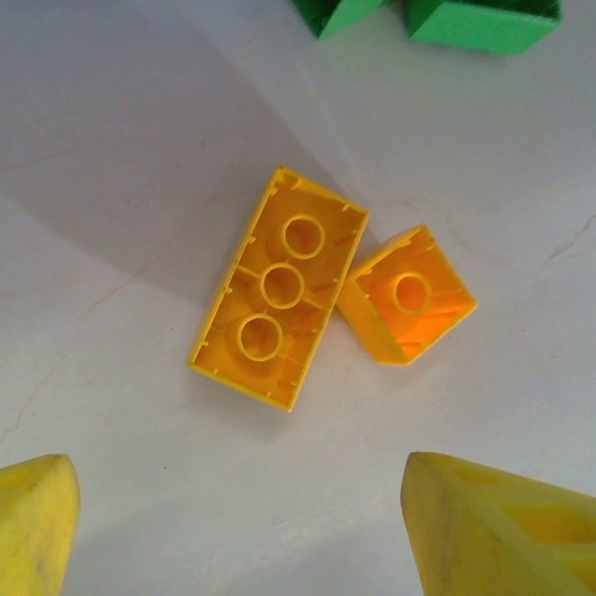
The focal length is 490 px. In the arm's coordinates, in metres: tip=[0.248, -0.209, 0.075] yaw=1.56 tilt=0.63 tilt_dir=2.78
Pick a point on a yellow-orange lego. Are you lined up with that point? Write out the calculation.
Yellow-orange lego: pixel (273, 304)
Going straight down, the gripper lands at: (193, 437)
Offset right in the picture ≈ 0.020 m
Offset up in the picture ≈ 0.038 m
Picture right, in the arm's axes = (cos(yaw), sin(yaw)) = (cos(1.56), sin(1.56)) = (0.011, 1.000)
Picture up, in the arm's axes = (-sin(yaw), cos(yaw)) = (-1.000, 0.011)
Move = offset right × picture right + offset up × picture up = 0.020 × (0.011, 1.000) + 0.038 × (-1.000, 0.011) = (-0.038, 0.020) m
Target = tip + move = (0.248, -0.209) + (-0.038, 0.020) = (0.210, -0.189) m
Distance to move = √((-0.038)² + 0.020²) = 0.043 m
Lined up (within 0.02 m)? 0.043 ≥ 0.02, so no
